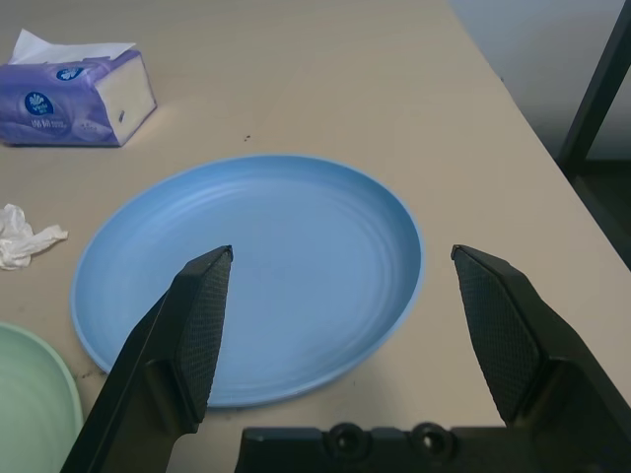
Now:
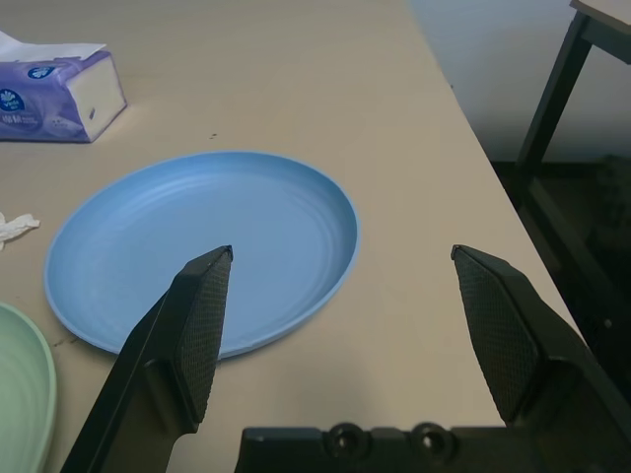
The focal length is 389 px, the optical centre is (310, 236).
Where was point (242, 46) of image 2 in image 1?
[273, 43]
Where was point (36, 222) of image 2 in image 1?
[64, 233]
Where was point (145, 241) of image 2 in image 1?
[178, 257]
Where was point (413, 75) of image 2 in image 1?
[459, 69]
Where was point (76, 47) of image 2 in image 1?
[105, 47]
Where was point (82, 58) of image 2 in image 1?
[111, 58]
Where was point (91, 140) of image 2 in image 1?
[120, 144]
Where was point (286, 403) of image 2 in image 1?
hidden
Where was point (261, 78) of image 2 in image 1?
[296, 75]
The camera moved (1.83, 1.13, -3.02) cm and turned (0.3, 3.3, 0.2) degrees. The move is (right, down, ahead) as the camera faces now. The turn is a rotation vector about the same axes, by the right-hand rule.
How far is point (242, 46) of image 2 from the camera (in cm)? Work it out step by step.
Match in image 1: (273, 43)
Lens distortion: small
With the camera's turn undone = (273, 43) rotated by (-0.3, -3.3, -0.2) degrees = (250, 44)
Disparity in x = 250 - 242 = 8 px, too small to triangulate
Depth by eye ≈ 63.0 cm
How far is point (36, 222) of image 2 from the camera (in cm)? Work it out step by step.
Match in image 1: (64, 233)
Lens distortion: small
With the camera's turn undone = (64, 233) rotated by (-0.3, -3.3, -0.2) degrees = (31, 236)
Disparity in y = 236 - 222 = 14 px
Pixels from centre = 236 - 236 = 0 px
Depth = (focal length × move down - pixels from centre × move ahead) / disparity = (389 × 1.13 - 0 × (-3.02)) / 14 = (439.57 - 0) / 14 = 439.57 / 14 = 31.4 cm
